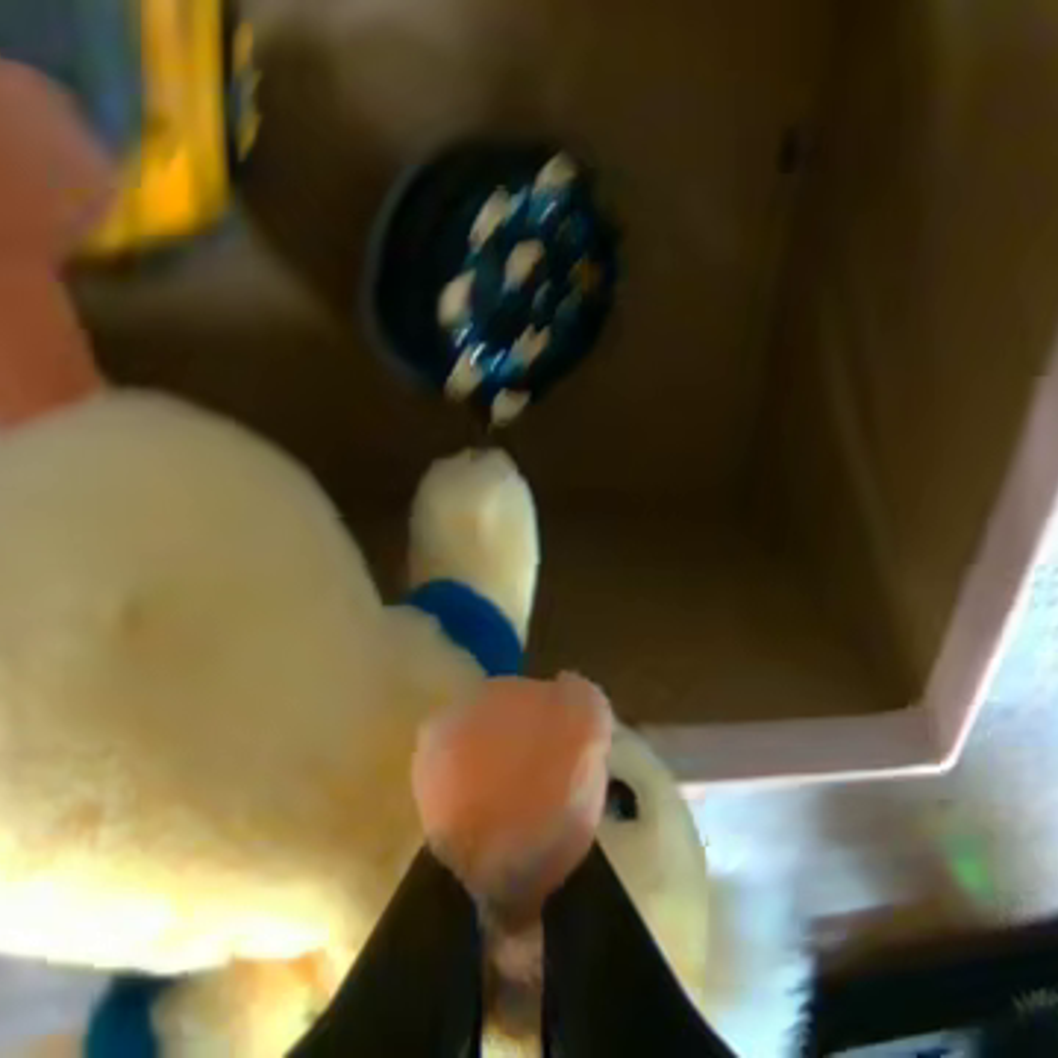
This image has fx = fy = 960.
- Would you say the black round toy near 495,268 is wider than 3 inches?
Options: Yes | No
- No
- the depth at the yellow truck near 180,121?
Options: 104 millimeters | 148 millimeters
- 148 millimeters
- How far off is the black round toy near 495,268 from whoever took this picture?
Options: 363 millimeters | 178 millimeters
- 178 millimeters
